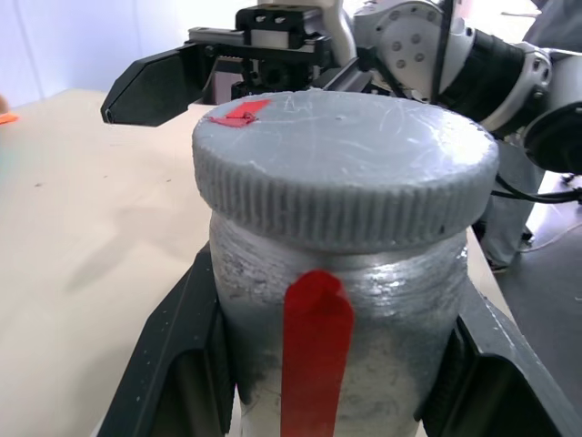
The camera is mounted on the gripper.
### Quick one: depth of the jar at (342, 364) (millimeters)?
57 millimeters

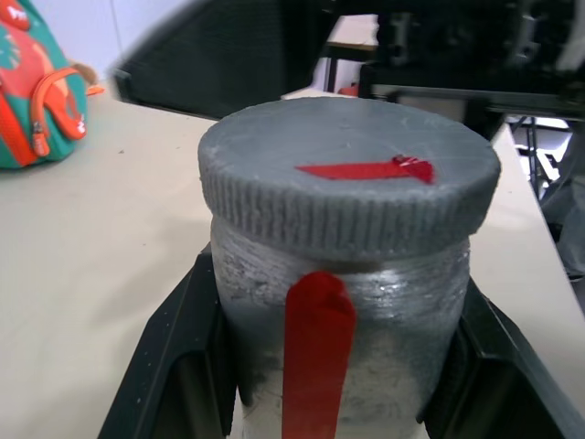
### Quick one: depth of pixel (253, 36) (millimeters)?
90 millimeters

